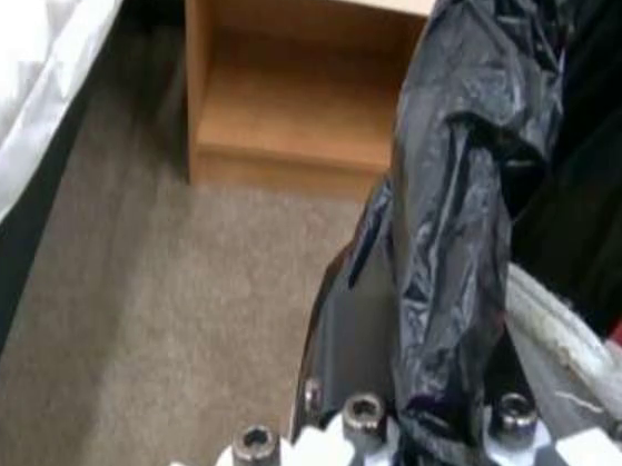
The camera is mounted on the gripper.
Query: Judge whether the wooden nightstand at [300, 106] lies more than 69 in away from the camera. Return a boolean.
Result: False
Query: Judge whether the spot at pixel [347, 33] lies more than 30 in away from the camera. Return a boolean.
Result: True
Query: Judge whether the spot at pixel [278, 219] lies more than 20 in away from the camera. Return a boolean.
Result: True
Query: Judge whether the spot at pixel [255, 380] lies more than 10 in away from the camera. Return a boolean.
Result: True
